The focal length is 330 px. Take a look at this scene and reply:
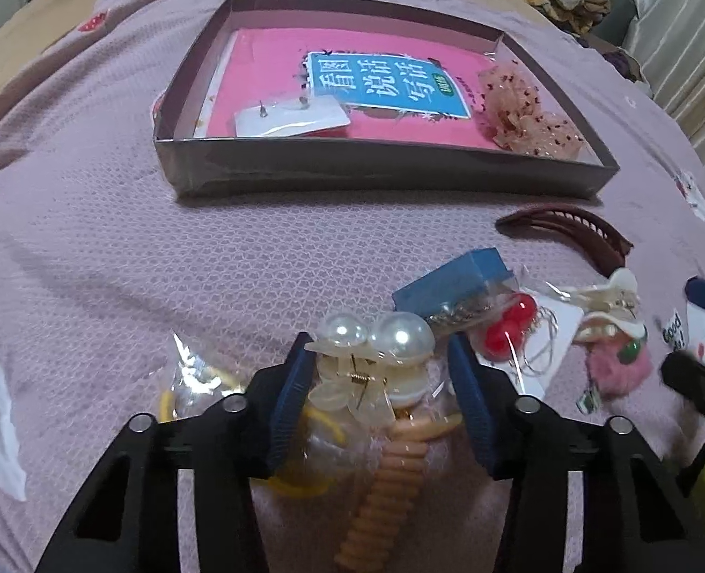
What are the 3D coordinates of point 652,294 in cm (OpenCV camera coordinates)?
(23.0, 1.2, 17.7)

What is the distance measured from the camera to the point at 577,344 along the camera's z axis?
0.15 meters

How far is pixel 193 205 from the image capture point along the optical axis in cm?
15.1

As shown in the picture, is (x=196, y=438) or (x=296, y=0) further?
(x=296, y=0)

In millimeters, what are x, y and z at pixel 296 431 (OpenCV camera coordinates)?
(-22, 55, 117)

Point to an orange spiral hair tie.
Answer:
[385, 504]

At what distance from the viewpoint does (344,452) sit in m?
0.12

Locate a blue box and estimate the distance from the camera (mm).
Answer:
[455, 279], 120 mm

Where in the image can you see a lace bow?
(524, 117)

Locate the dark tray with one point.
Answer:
(380, 171)

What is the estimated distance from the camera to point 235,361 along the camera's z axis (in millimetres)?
123

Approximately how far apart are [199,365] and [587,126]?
0.32 metres

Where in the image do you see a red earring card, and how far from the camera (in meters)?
(508, 322), 0.129 meters

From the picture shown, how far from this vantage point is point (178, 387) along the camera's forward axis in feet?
0.38

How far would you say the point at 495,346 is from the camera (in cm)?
12.9

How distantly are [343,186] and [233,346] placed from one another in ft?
0.31

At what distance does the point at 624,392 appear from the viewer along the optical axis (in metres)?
0.13

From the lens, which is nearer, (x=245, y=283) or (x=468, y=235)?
(x=245, y=283)

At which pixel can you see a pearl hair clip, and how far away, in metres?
(398, 335), 0.112 metres

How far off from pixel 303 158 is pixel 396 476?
0.14 meters

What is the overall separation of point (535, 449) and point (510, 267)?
0.12 meters

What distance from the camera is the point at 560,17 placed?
1.00m

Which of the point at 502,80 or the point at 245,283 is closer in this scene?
the point at 245,283
